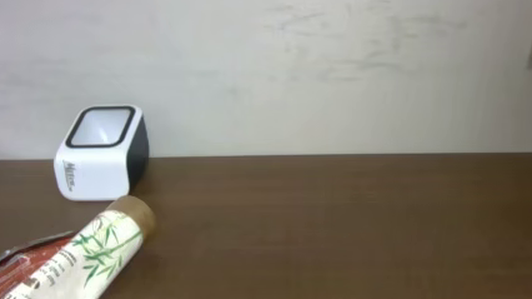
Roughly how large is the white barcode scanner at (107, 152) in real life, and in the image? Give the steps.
Actual span ≈ 11.4 cm
Endpoints: (58, 152), (147, 152)
Span in pixels = 147 − 58 = 89 px
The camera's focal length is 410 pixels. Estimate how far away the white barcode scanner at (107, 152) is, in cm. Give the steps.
Depth = focal length × actual span ÷ span in pixels = 410 × 11.4 ÷ 89 = 52.5 cm
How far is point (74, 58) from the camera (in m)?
0.56
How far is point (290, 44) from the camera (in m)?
0.56
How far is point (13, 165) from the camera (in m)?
0.61
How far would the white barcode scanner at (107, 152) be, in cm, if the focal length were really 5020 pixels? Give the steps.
Depth = focal length × actual span ÷ span in pixels = 5020 × 11.4 ÷ 89 = 643.0 cm
